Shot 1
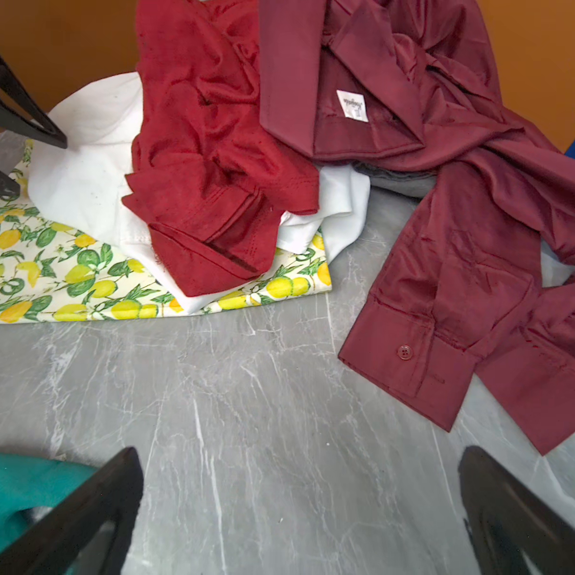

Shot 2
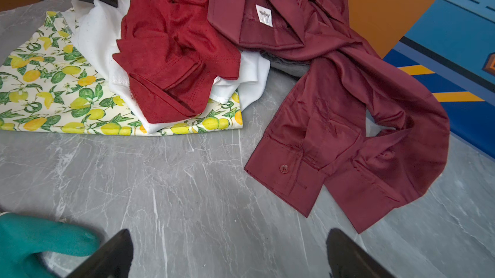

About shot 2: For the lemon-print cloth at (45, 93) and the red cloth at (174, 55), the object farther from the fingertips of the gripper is the lemon-print cloth.
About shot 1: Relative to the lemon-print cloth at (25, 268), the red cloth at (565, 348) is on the right in the image.
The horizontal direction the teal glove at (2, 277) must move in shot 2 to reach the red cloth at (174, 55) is right.
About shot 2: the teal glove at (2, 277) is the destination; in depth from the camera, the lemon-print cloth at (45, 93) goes closer
